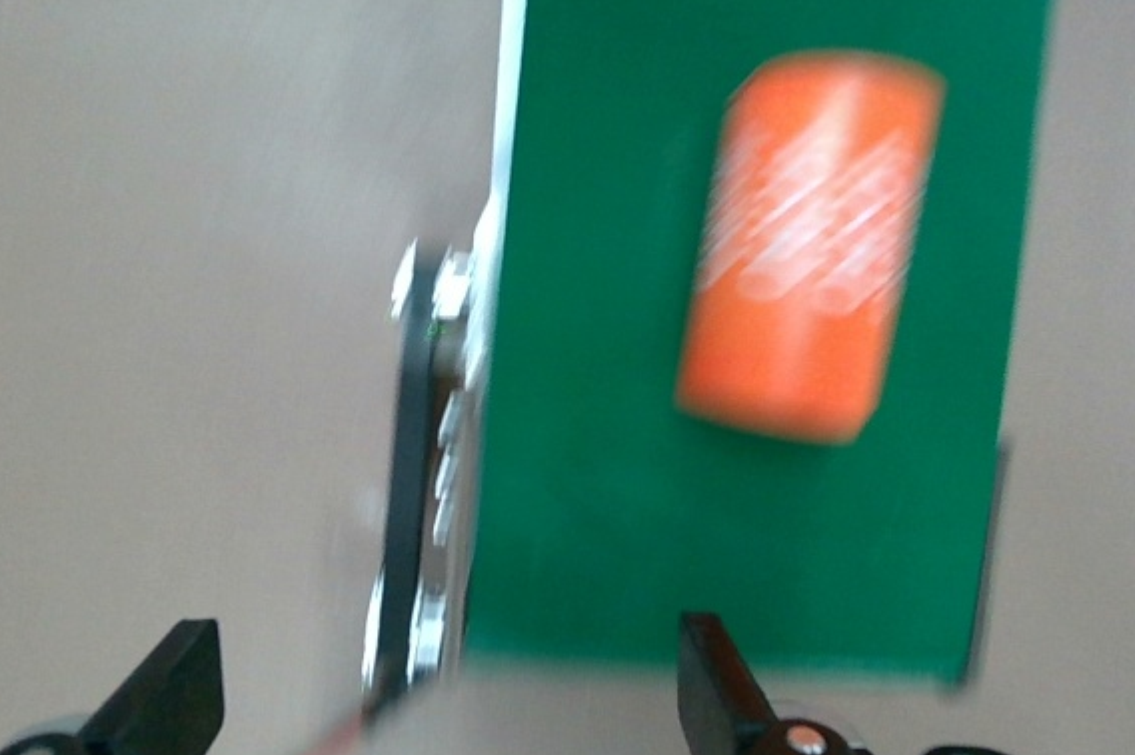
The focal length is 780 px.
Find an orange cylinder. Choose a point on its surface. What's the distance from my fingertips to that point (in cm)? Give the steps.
Where the fingertips would meet: at (455, 633), depth ≈ 16.4 cm
Orange cylinder: at (828, 136), depth ≈ 18.5 cm
Forward = object depth − fingertip depth = 18.5 − 16.4 = 2.1 cm
Right of the fingertips ≈ 8.8 cm
Down from the fingertips ≈ -11.1 cm
Total distance = √(forward² + right² + down²) = √(2.1² + 8.8² + (-11.1)²) = 14.3 cm
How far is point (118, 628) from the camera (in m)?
0.281
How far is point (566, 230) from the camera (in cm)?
20.9
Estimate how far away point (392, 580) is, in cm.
21.9
